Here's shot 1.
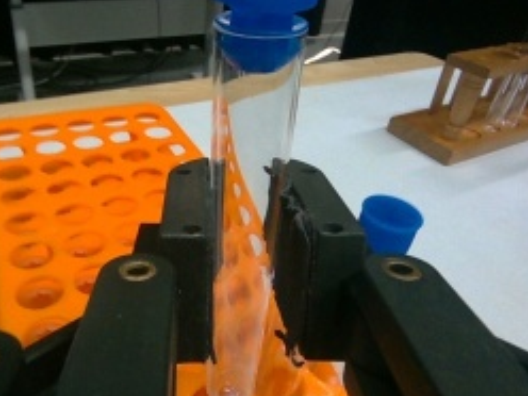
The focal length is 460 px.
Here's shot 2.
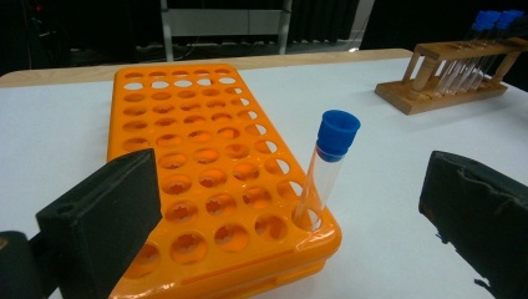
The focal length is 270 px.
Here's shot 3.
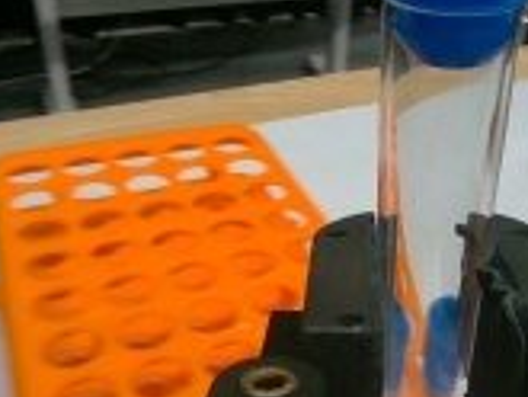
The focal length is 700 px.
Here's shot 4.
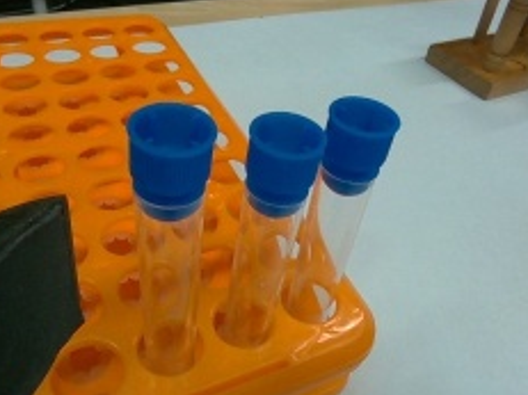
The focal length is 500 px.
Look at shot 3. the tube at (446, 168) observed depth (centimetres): 6.6
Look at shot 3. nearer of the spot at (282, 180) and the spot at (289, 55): spot at (282, 180)
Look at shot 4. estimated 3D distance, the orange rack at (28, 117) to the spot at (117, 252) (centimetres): 8.4
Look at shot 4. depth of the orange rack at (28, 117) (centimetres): 21.4
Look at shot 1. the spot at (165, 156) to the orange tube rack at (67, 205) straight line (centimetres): 7.0
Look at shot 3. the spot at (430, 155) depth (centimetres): 6.6
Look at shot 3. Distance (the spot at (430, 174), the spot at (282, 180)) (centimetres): 24.8
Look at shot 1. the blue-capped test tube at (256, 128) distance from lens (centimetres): 7.3
